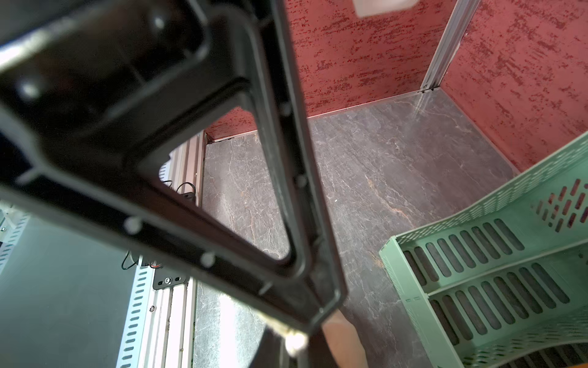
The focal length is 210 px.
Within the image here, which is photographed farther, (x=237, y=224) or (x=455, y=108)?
(x=455, y=108)

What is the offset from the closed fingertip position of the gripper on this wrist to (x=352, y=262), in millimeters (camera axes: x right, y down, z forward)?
(118, 96, 300)

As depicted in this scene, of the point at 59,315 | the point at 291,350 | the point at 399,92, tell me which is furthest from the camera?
the point at 399,92

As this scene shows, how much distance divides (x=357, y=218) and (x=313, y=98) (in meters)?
0.366

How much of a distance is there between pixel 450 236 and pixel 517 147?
0.273 m

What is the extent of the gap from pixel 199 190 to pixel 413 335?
511 millimetres

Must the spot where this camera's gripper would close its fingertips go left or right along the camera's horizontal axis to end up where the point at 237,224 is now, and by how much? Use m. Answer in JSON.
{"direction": "left", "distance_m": 0.119}

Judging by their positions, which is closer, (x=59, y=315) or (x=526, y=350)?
(x=526, y=350)

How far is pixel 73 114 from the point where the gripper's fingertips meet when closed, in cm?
9.3

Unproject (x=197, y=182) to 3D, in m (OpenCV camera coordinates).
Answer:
(-0.242, 0.006, 0.537)

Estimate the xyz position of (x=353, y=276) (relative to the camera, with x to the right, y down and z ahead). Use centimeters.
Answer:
(11.8, 16.7, 38.2)

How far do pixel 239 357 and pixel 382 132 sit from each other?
0.552m

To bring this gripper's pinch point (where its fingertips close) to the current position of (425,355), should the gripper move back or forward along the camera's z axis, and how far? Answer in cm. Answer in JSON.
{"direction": "forward", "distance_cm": 22.0}

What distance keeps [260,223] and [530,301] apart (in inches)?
18.79

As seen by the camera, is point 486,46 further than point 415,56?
No

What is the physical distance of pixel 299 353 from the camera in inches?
2.48

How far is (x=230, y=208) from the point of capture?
0.489 metres

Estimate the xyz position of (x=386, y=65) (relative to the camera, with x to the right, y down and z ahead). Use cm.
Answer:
(27.4, -30.3, 58.4)

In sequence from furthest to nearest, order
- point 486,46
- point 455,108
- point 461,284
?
point 455,108 → point 486,46 → point 461,284

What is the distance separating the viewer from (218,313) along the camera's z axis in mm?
380

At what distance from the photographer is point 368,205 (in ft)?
1.471

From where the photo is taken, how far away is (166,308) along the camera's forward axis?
1.289 feet

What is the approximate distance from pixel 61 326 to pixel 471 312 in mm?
744

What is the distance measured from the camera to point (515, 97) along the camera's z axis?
443 mm

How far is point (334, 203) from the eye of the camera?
0.461 metres

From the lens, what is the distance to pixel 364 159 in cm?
51.1

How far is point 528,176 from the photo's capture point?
0.876 ft
